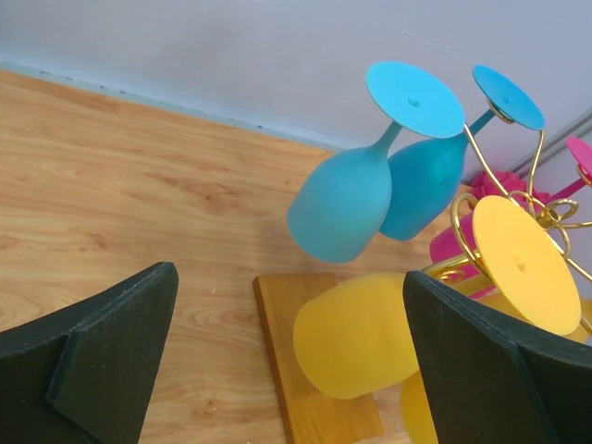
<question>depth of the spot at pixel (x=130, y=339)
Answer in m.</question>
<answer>About 0.108 metres.</answer>
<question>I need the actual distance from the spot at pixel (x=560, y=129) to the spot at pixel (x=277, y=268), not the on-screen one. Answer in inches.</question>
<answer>About 28.0 inches.</answer>
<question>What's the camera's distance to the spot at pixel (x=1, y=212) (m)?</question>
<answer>About 0.420 metres.</answer>
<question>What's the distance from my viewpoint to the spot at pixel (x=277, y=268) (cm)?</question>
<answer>About 54.9 centimetres.</answer>
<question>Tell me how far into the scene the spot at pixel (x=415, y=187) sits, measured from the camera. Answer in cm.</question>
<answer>About 37.7 centimetres.</answer>
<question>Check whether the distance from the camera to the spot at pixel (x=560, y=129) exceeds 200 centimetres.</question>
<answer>No.</answer>
